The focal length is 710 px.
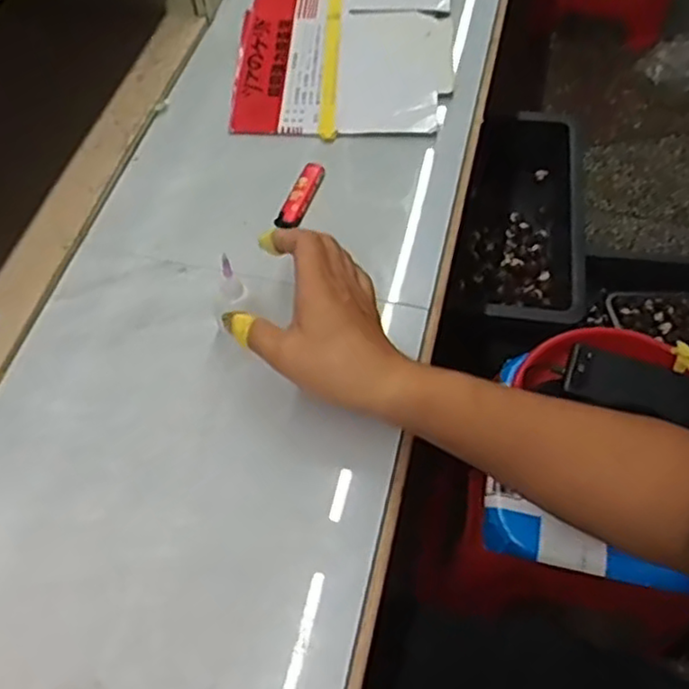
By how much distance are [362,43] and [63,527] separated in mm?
549

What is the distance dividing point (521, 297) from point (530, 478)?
62.9cm

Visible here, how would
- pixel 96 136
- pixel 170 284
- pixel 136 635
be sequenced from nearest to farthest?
1. pixel 136 635
2. pixel 170 284
3. pixel 96 136

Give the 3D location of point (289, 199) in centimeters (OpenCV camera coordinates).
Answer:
(-5.0, -13.0, 64.2)

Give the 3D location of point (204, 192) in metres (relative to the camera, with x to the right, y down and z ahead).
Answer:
(-0.129, -0.140, 0.660)

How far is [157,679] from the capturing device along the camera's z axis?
1.455 feet

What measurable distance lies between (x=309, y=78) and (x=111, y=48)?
0.659ft

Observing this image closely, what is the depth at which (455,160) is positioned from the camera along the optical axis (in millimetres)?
670

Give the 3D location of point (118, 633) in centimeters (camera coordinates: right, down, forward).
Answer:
(-14.5, 18.5, 46.1)

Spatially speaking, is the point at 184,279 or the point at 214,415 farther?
the point at 184,279

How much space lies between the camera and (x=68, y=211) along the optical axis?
2.079 feet

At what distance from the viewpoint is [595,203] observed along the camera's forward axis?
5.120ft

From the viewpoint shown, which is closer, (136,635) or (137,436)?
(136,635)

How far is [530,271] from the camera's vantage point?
1.08m

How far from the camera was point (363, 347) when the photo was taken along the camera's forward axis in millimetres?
482

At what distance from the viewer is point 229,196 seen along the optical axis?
0.66 meters

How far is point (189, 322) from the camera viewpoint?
1.891 ft

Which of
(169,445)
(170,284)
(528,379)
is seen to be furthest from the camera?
(528,379)

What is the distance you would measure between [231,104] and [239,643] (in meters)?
0.51

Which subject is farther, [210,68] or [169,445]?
[210,68]

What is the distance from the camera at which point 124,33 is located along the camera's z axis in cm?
72.6

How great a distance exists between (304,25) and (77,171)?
0.30 m

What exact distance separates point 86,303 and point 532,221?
0.78 metres
